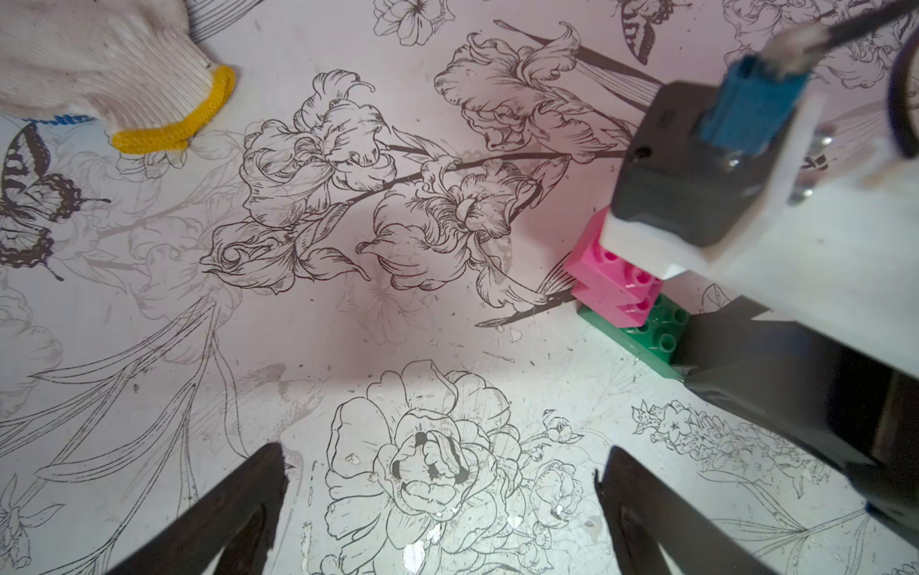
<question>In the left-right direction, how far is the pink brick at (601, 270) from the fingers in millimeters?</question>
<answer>67 millimeters right</answer>
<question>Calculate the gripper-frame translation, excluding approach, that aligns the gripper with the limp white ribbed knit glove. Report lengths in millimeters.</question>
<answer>192 millimeters left, 110 millimeters up</answer>
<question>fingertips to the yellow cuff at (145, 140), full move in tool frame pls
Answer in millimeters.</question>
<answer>156 millimeters left, 74 millimeters up, 119 millimeters forward</answer>
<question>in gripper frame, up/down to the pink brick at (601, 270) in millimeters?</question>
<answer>30 millimeters up</answer>
